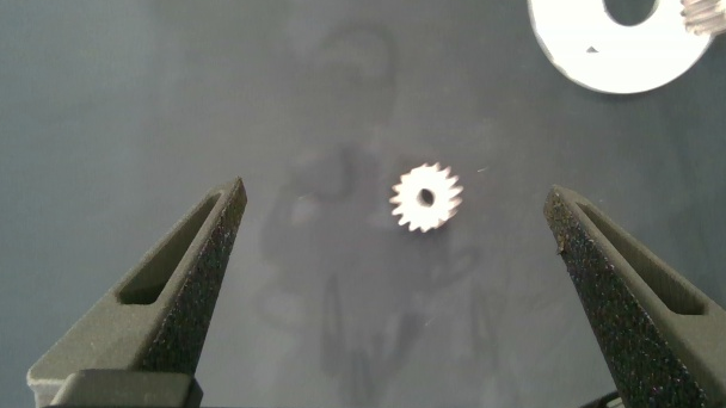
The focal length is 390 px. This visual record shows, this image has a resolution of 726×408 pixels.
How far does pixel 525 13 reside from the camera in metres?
0.27

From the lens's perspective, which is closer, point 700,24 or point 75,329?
point 75,329

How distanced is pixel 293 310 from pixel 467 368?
0.468 feet

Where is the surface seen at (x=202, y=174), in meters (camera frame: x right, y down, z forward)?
(-0.110, -0.020, 0.264)

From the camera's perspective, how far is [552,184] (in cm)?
28.6

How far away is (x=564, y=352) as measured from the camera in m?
0.31

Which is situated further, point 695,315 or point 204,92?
point 204,92

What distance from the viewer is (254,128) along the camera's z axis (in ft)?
0.86

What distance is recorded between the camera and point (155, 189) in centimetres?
26.2

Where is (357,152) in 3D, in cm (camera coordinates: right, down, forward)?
(-0.4, -3.6, 27.1)

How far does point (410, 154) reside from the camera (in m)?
0.27

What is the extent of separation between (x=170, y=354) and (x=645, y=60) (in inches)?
13.17

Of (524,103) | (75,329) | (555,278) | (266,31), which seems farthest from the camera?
(555,278)

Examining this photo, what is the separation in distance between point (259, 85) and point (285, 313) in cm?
16.2

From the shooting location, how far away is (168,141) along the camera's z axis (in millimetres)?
259

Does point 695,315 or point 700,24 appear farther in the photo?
point 700,24

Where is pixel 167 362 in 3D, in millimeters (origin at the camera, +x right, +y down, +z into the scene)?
(-38, 31, 75)

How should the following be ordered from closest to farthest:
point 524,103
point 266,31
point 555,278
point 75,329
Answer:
point 75,329 < point 266,31 < point 524,103 < point 555,278

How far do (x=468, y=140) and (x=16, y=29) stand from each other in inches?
11.89

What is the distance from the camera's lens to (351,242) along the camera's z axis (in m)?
0.28

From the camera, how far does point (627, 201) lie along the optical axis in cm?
29.3

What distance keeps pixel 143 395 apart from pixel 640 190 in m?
0.34

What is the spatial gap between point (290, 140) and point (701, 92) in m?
0.30
